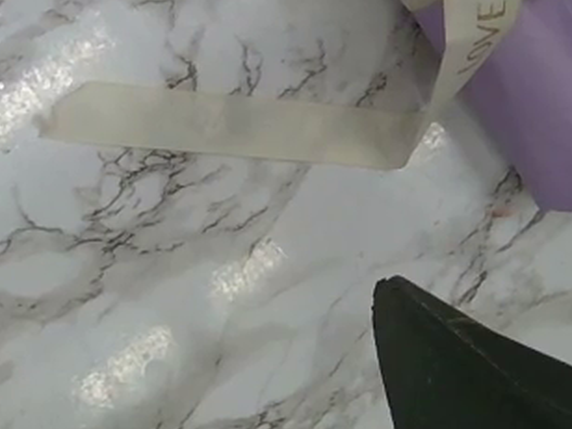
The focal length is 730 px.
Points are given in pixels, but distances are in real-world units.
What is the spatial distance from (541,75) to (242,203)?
4.98 inches

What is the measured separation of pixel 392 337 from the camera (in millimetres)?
140

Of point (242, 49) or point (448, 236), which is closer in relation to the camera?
point (242, 49)

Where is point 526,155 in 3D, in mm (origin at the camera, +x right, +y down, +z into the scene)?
(94, -24, 298)

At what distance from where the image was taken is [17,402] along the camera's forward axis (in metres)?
0.311

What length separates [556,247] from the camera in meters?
0.346

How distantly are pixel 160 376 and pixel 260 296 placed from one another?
57mm

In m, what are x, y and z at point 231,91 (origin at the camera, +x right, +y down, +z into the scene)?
(-0.023, -0.052, 0.305)

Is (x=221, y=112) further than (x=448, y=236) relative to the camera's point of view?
No

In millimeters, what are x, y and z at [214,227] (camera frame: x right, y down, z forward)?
(-31, 6, 314)

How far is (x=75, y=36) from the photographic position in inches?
11.37

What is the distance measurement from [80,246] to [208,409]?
95 mm

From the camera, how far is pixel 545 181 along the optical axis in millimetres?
301

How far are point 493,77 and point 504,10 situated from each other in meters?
0.040

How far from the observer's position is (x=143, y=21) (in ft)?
0.962

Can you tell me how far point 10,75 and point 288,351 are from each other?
0.170 metres

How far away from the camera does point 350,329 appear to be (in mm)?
334

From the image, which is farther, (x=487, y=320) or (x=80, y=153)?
(x=487, y=320)

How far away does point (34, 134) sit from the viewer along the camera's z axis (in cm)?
29.2

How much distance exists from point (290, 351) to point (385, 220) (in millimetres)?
72

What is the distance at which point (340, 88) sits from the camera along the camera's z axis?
1.029 feet
